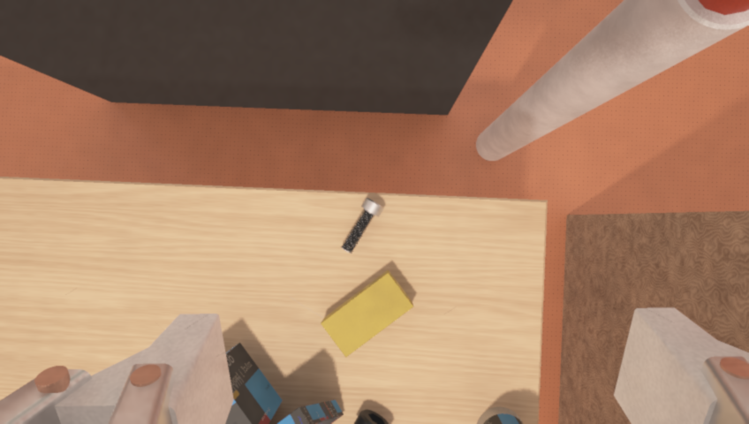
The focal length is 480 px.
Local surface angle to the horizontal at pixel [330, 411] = 90°
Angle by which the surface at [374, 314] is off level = 0°
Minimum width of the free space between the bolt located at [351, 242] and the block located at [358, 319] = 0.031 metres
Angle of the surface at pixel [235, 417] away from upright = 90°
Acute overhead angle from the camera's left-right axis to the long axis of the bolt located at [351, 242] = 58°
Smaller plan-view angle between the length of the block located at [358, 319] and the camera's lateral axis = 37°
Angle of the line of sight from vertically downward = 2°
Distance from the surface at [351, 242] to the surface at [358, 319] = 0.066 metres
